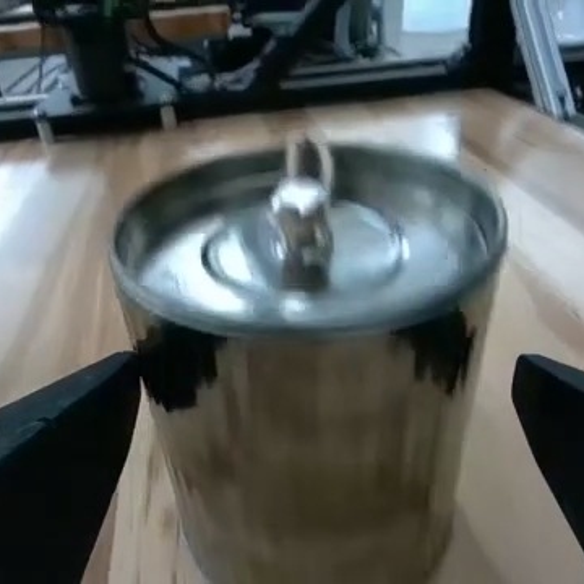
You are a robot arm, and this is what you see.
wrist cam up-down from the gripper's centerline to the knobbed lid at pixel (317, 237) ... Up: 1.4 in
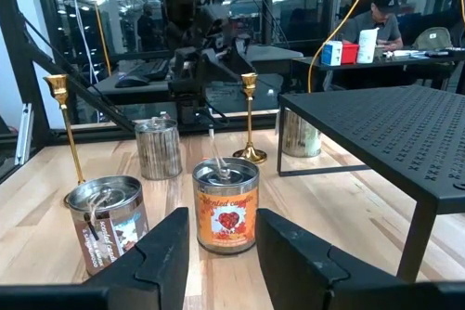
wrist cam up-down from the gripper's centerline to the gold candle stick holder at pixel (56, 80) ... Up: 1.0 in
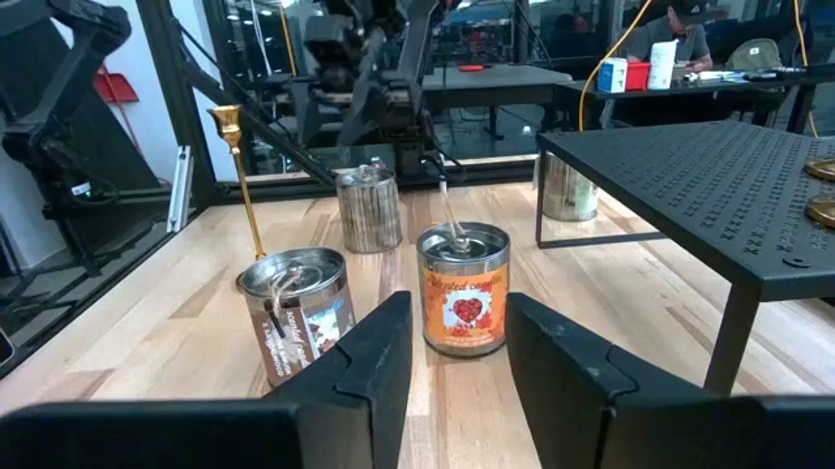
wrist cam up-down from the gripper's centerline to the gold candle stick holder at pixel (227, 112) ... Up: 1.0 in
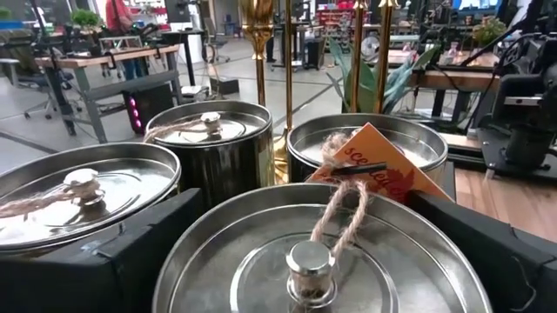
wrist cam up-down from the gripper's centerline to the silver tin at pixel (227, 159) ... Up: 0.2 in
